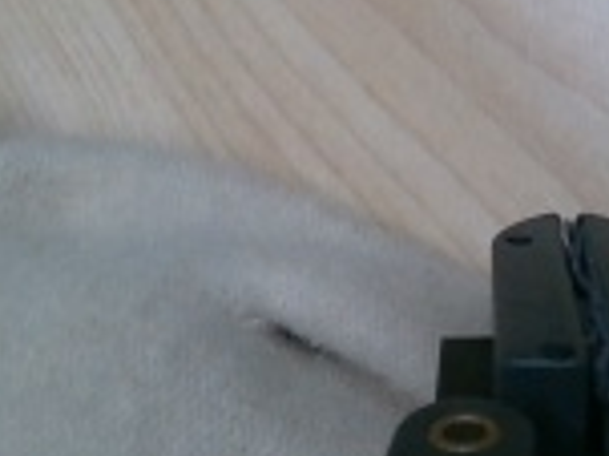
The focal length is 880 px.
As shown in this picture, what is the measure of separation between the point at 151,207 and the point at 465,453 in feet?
0.278

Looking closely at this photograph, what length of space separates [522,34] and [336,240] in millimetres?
46

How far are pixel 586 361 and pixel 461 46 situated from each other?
0.076 meters

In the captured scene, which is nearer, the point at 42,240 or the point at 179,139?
the point at 42,240

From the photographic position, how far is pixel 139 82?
5.85 inches

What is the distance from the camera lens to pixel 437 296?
107 mm

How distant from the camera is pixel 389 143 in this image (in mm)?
135

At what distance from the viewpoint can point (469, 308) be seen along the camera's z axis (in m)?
0.105

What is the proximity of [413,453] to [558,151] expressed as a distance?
0.074 meters

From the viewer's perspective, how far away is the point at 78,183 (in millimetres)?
138

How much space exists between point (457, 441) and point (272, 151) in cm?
7.8

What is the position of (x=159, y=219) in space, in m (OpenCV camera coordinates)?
(-0.021, -0.001, 0.139)

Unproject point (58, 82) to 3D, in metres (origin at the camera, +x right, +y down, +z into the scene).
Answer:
(-0.038, -0.023, 0.152)

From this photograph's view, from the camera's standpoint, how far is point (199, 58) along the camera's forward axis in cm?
14.7

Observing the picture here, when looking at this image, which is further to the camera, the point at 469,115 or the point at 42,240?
the point at 469,115

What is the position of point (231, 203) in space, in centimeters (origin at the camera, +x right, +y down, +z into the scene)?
(-1.0, -0.4, 13.7)

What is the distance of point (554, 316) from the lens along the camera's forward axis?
79 mm

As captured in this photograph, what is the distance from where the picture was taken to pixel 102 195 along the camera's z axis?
13.8 cm

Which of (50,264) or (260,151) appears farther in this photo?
(260,151)

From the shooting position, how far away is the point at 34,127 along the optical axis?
0.496 ft
